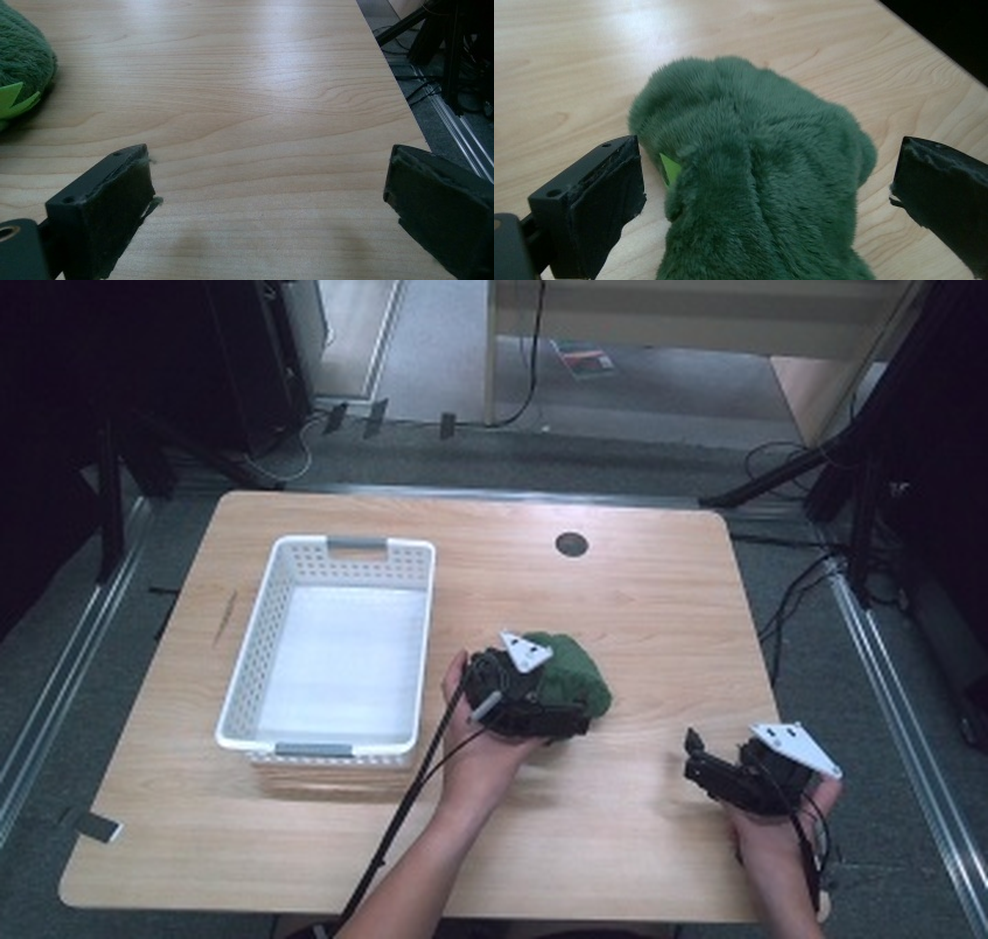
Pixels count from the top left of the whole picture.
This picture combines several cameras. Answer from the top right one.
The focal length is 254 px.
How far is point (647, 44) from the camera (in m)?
0.227
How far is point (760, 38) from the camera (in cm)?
25.9
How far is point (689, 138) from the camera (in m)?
0.112
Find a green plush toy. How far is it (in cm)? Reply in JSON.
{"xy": [756, 175], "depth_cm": 9.8}
